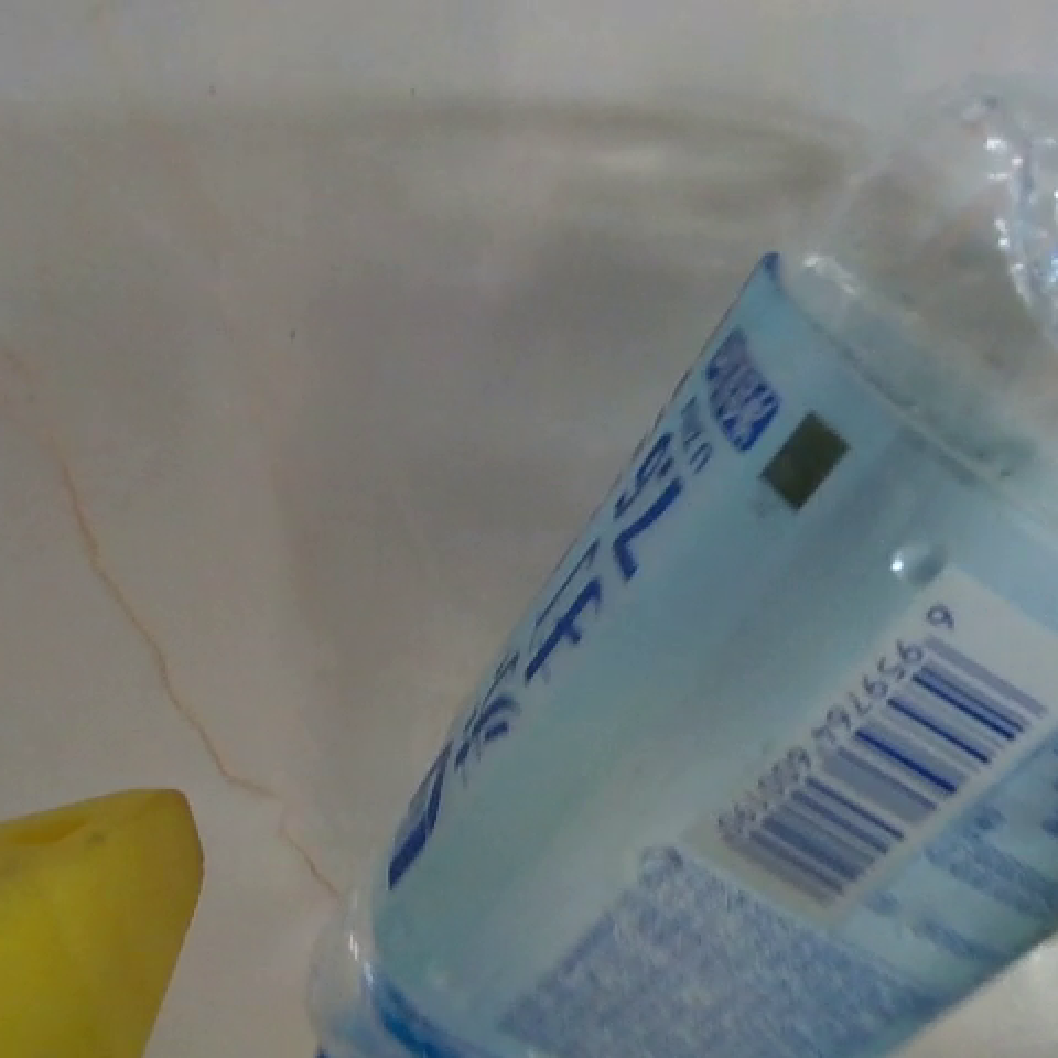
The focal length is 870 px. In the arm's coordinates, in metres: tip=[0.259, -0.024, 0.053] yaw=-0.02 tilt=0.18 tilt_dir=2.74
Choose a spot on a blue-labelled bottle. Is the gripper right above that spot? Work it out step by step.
Blue-labelled bottle: at (933, 618)
Where the gripper would land: (629, 838)
Error right in the image ≈ 0.023 m
Error up in the image ≈ 0.039 m
Image right, in the arm's axes = (cos(yaw), sin(yaw)) = (cos(-0.02), sin(-0.02)) = (1.000, -0.020)
Image up, in the arm's axes = (-sin(yaw), cos(yaw)) = (0.020, 1.000)
Move = error right · image right + error up · image up = 0.023 · (1.000, -0.020) + 0.039 · (0.020, 1.000) = (0.024, 0.039) m
Goal = tip + move = (0.259, -0.024) + (0.024, 0.039) = (0.283, 0.015) m
Distance to move = √(0.024² + 0.039²) = 0.046 m
Lined up (within 0.02 m)? 0.046 ≥ 0.02, so no
